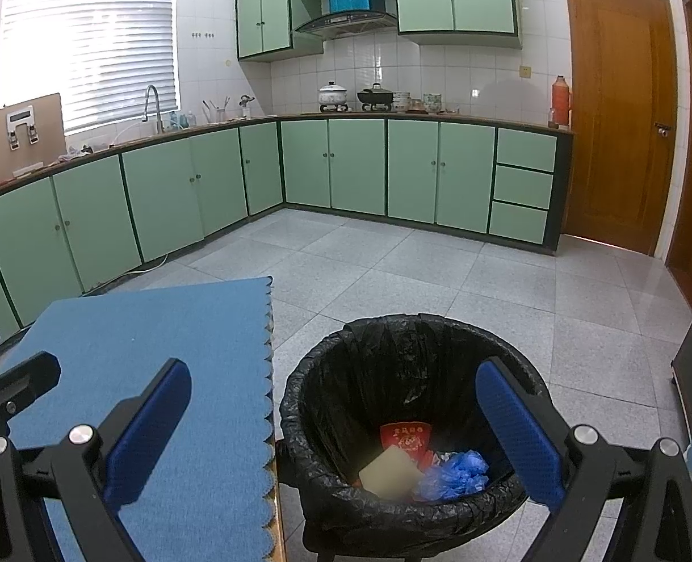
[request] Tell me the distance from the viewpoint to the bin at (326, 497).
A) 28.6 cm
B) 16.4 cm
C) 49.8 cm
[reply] A
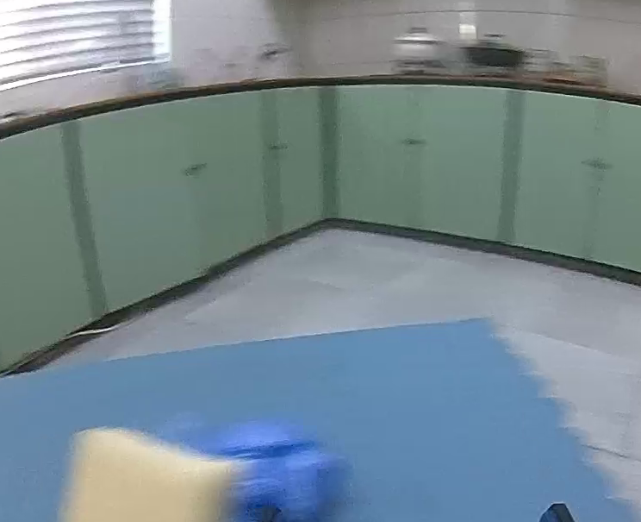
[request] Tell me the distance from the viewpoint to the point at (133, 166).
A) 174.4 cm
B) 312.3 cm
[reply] A
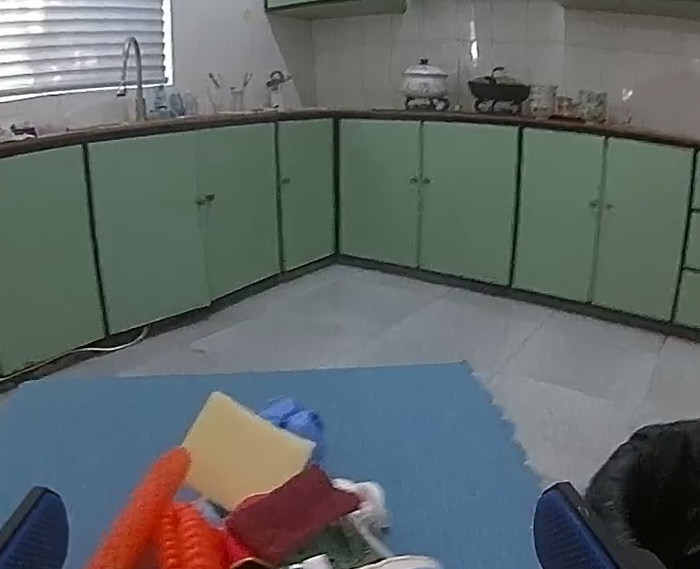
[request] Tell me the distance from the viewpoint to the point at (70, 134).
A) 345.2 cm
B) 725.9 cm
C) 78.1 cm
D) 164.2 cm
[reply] D
